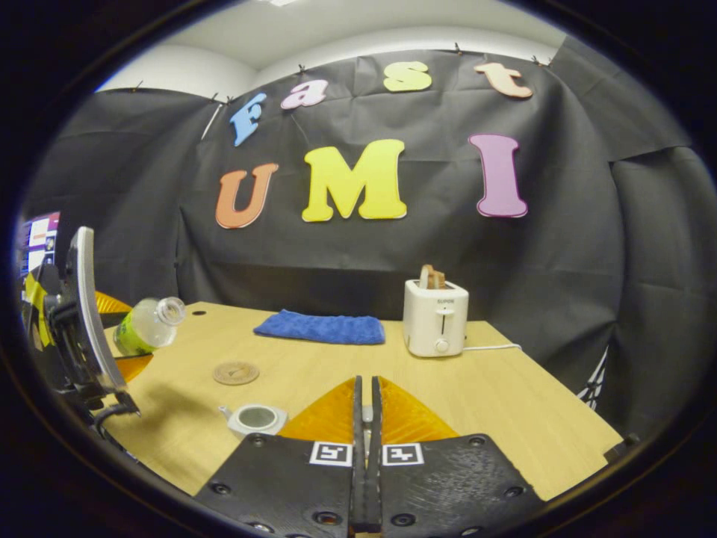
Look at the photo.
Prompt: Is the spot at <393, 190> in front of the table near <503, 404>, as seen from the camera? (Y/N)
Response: N.

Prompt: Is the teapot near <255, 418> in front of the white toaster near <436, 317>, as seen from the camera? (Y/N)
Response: Y.

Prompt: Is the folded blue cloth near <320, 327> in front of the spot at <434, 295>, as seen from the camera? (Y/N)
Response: N.

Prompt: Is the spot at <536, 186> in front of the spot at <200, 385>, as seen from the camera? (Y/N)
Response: N.

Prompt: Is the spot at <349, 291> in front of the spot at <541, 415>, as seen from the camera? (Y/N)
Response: N.

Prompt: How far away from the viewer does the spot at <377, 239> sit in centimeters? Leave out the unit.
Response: 73

